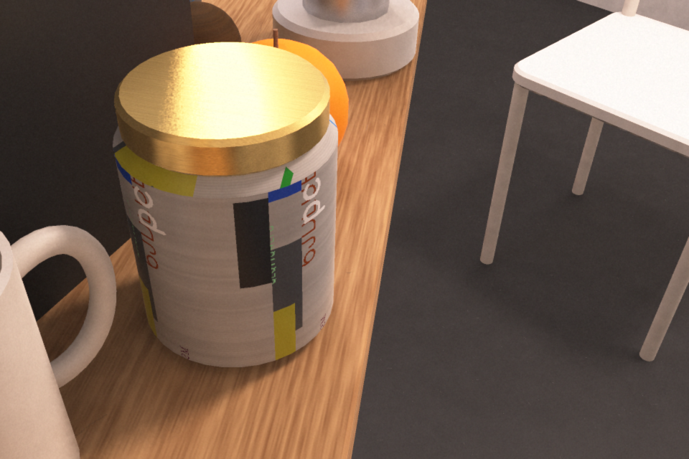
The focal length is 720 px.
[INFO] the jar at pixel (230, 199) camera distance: 24.5 cm.
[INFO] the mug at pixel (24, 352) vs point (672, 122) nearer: The mug at pixel (24, 352).
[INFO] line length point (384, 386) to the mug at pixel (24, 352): 114.0 cm.
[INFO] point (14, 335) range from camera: 20.8 cm.
